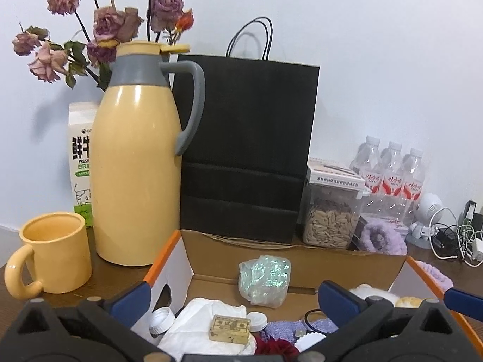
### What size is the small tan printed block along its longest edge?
0.033 meters

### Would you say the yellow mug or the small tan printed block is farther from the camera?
The yellow mug

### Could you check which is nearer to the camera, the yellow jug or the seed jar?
The yellow jug

